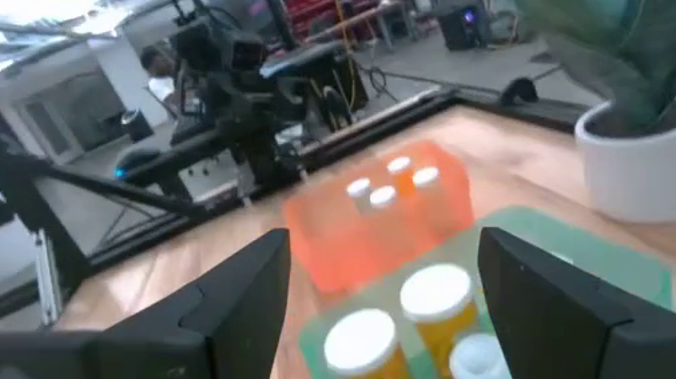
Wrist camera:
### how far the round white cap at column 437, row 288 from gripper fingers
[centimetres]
17.1 cm

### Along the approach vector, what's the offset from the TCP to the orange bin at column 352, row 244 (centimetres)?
26.2 cm

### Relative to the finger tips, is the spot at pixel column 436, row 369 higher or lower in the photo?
Lower

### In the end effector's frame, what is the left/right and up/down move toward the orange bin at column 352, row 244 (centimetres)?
Left 0.2 cm, down 14.9 cm

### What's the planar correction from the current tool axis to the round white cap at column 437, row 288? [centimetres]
Right 4.8 cm, down 10.3 cm

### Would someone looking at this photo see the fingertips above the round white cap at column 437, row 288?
Yes

